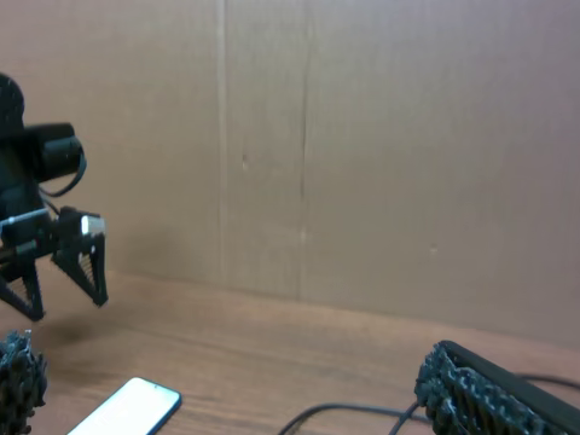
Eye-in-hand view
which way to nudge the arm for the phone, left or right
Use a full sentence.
With the gripper as reference, the phone sits to the left.
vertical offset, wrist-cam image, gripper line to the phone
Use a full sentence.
The TCP, moving up or down in the tool frame to center on the phone, needs to go 30.1 cm down.
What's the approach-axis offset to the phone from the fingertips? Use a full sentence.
The along-axis distance from the fingertips to the phone works out to 22.2 cm.
